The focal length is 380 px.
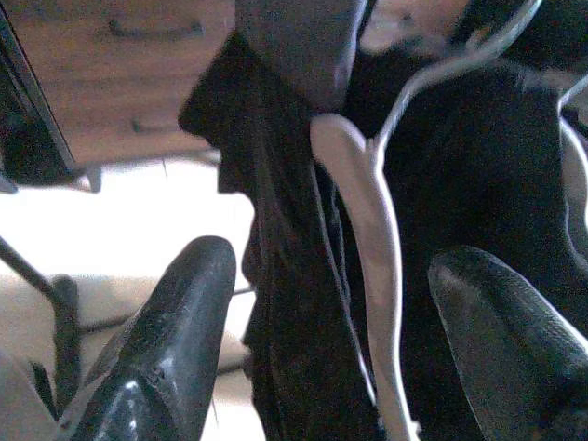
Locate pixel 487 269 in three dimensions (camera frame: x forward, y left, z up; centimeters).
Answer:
(8.2, -4.2, -1.1)

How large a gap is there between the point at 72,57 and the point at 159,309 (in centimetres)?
71.1

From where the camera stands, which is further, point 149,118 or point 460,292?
point 149,118

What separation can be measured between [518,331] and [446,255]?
32 mm

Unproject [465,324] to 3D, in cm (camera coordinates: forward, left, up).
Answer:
(8.5, -3.9, -2.3)

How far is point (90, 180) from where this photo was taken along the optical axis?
3.320ft

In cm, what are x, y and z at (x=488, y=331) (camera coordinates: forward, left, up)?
(7.4, -3.8, -2.2)

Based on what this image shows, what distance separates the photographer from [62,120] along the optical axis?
73.4cm

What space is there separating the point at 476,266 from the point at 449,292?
1.1 cm

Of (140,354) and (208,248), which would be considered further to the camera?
(208,248)

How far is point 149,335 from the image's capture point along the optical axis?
0.204ft

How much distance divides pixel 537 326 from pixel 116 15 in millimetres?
692

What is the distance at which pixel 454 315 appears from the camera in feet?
0.29

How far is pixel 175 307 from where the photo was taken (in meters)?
0.07

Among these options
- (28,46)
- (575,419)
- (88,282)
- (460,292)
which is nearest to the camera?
(575,419)

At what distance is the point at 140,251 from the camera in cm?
96.9

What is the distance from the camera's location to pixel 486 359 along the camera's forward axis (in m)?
0.08

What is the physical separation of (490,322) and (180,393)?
2.31 inches

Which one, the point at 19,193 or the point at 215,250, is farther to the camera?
the point at 19,193

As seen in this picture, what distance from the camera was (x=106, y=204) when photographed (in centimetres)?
101.0

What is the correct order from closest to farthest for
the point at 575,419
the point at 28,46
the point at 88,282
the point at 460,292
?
the point at 575,419
the point at 460,292
the point at 28,46
the point at 88,282

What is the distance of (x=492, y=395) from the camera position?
0.242 ft
